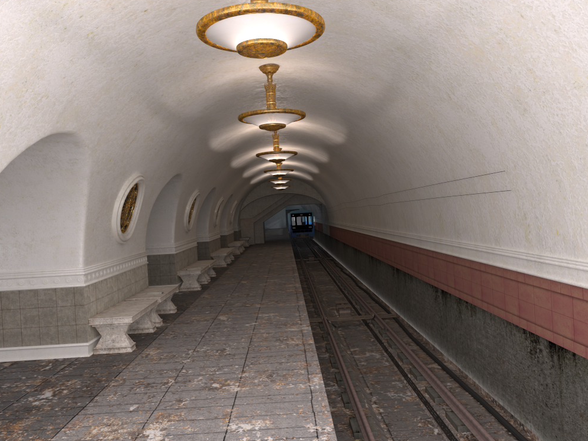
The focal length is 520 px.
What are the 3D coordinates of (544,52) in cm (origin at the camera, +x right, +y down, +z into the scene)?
(199, -134, 415)

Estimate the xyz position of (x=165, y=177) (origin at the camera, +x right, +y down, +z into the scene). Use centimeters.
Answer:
(-263, -88, 1075)

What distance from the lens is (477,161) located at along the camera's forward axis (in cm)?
671

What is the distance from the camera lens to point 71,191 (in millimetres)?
6993

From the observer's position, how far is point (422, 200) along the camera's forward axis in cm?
1009

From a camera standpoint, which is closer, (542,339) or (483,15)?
(483,15)

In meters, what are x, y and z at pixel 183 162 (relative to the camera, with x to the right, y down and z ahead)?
(-2.40, -1.26, 11.35)

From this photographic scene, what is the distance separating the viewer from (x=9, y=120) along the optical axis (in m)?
4.58

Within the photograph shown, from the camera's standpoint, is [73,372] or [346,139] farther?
[346,139]

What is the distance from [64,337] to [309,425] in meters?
4.33

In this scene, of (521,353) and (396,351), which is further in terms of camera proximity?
(396,351)

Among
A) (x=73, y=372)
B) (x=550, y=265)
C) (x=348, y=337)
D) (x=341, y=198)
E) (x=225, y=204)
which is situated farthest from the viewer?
(x=225, y=204)

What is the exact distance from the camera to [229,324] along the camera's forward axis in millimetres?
8911

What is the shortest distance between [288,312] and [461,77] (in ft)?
18.2

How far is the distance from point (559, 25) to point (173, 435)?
4.41 metres

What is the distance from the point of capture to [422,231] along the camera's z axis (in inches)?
416

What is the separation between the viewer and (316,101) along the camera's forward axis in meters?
9.87

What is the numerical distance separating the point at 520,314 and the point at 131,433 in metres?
4.55

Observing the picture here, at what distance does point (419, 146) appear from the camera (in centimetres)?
857

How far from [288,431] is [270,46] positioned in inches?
123

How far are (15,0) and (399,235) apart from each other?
33.4 feet

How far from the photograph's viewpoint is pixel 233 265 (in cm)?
1959

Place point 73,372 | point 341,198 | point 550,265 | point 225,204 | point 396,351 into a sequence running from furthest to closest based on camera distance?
1. point 225,204
2. point 341,198
3. point 396,351
4. point 73,372
5. point 550,265
